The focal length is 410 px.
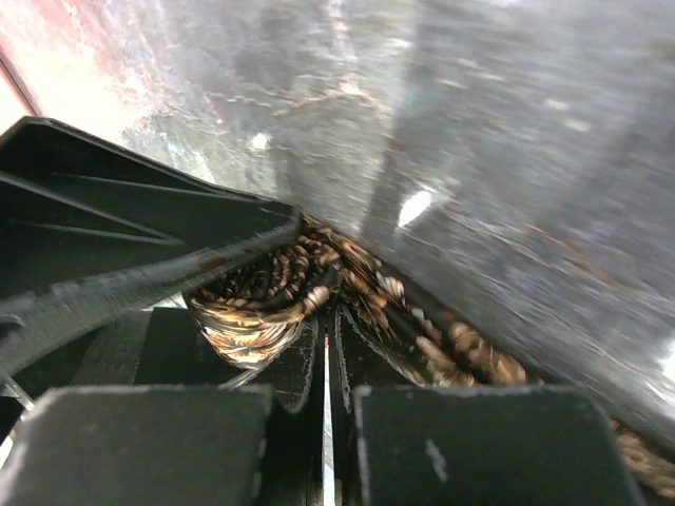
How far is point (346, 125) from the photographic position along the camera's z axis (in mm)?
93

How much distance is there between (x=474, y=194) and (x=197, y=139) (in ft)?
0.37

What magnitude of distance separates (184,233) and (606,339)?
10.2cm

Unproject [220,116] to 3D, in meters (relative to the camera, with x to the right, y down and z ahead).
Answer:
(-0.036, -0.044, 0.131)

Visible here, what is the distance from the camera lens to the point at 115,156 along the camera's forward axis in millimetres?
119

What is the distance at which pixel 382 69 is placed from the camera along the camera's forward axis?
0.252 ft

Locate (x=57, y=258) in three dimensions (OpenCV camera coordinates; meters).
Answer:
(-0.068, 0.001, 0.101)

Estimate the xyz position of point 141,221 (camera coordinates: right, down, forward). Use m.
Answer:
(-0.053, -0.009, 0.112)

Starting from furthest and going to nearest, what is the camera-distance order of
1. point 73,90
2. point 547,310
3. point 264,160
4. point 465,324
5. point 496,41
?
point 73,90 → point 264,160 → point 465,324 → point 547,310 → point 496,41

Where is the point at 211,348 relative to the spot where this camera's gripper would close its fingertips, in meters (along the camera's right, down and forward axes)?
(-0.049, 0.018, 0.019)

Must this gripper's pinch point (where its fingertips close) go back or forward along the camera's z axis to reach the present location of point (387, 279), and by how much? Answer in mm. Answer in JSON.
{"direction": "back", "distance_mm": 31}

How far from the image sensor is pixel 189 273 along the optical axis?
0.353 feet

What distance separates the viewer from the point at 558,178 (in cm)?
6.6

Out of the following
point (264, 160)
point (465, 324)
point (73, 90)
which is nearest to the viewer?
point (465, 324)

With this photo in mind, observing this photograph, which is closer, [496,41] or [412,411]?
[412,411]

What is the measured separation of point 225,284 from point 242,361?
2.8 centimetres

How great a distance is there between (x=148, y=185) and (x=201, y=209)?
0.02 metres

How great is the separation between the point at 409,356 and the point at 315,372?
3.7 cm

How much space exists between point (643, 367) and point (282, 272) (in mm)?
95

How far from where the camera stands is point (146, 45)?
0.14 m

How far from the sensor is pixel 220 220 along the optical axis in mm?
118

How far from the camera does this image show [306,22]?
0.269ft

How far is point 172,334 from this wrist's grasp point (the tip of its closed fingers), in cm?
7.0

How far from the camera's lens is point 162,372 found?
15.9 centimetres

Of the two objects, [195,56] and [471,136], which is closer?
[471,136]

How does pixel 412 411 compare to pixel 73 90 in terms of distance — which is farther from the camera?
pixel 73 90

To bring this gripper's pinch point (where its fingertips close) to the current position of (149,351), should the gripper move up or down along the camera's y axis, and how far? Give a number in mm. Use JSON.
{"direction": "down", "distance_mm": 18}
